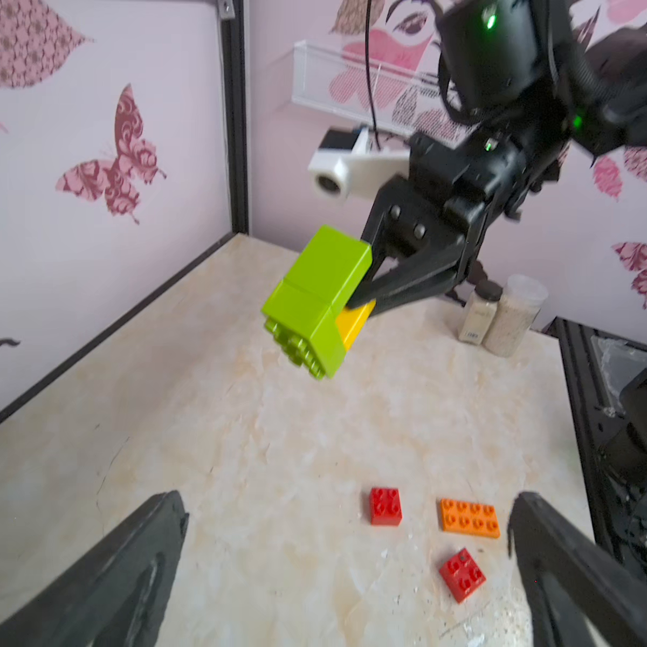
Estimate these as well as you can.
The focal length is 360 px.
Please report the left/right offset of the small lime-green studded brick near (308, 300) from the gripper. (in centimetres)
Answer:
left: 1.5 centimetres
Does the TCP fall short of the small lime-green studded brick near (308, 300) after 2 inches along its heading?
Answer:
yes
